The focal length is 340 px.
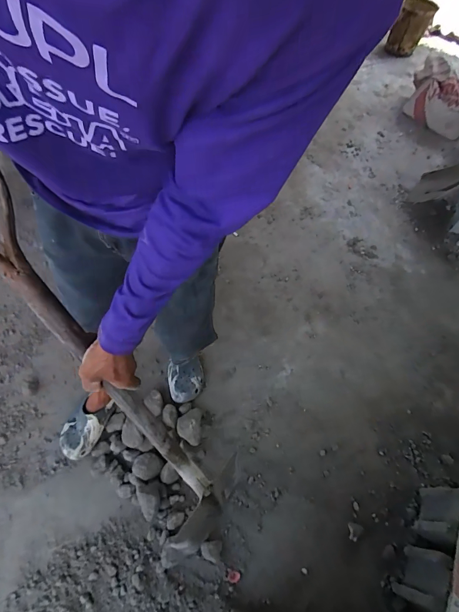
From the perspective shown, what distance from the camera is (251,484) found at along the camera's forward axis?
1.029 meters

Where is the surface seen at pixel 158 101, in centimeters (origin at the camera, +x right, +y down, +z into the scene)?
(-4.3, -12.5, 20.6)

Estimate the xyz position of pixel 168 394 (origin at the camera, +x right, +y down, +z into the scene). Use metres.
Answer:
(-0.205, 0.297, 1.120)

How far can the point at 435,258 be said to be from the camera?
161.5 cm

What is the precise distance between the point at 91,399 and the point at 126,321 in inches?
28.36

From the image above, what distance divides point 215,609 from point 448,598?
0.551 m

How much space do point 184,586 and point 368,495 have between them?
59.0 centimetres

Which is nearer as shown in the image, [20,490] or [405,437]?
[20,490]

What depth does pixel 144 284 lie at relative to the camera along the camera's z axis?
41.9 cm

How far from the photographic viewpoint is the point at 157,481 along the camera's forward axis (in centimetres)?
99.9

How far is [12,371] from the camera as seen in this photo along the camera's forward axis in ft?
3.832

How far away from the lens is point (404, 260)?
156.7cm

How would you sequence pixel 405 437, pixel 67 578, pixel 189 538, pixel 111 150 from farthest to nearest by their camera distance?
pixel 405 437, pixel 67 578, pixel 189 538, pixel 111 150

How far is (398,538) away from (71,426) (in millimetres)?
1036

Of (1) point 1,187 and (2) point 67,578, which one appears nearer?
(1) point 1,187

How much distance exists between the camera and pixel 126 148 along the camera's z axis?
300 mm

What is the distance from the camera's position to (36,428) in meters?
1.091

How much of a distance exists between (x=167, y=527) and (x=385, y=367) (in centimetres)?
90.6

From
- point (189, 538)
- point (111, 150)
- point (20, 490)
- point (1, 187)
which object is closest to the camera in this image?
point (111, 150)

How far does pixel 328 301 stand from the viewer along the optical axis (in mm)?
1387

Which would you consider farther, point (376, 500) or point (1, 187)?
point (376, 500)

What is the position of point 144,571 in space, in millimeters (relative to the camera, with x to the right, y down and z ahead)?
(-229, 719, 902)

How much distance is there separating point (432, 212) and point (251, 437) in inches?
57.20
